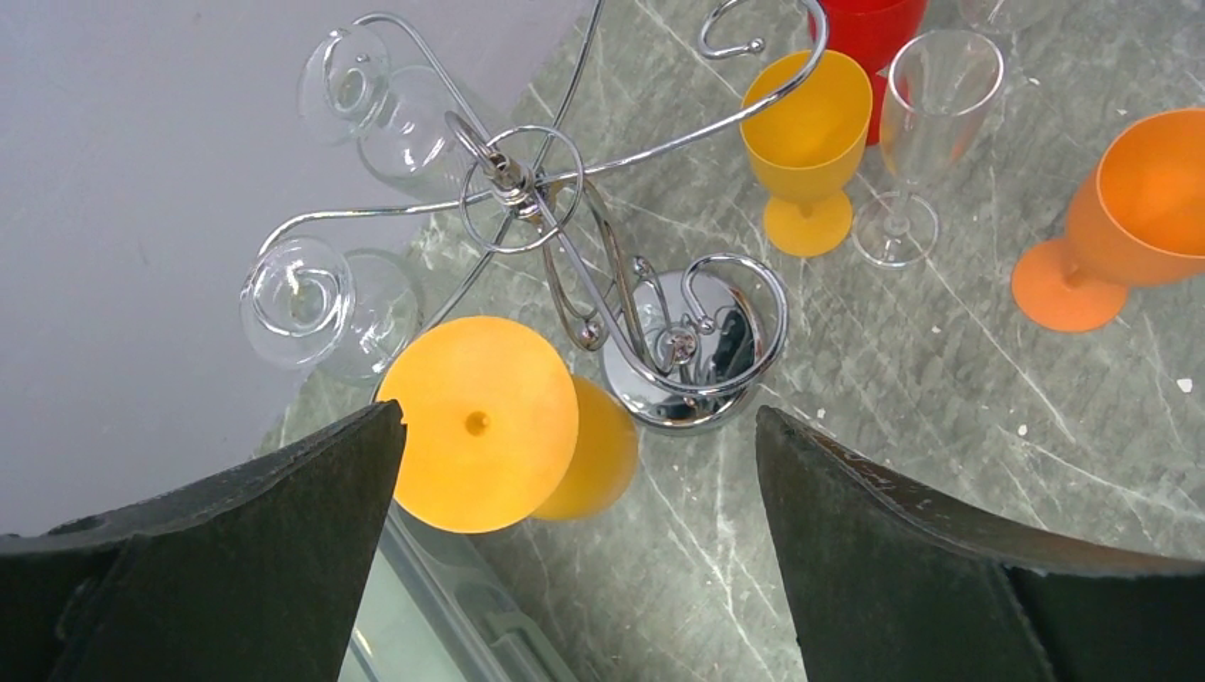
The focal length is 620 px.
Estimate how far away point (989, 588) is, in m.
0.06
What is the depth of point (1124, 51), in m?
0.49
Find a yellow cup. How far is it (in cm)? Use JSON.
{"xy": [804, 135], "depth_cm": 46.5}
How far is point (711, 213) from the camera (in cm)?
57.0
